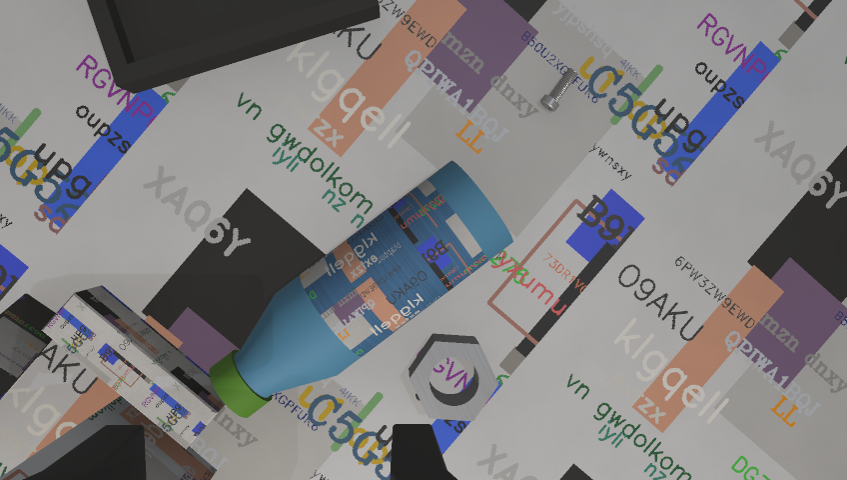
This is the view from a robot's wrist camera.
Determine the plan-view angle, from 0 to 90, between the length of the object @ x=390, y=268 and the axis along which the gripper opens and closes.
37°

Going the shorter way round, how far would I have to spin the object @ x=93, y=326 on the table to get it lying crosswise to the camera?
41°

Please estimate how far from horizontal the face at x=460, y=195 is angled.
23°

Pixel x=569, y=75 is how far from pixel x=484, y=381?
159 millimeters

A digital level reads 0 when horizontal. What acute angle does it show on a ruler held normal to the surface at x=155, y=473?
0°

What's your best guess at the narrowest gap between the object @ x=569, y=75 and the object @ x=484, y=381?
123 millimeters

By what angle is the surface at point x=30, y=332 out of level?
90°

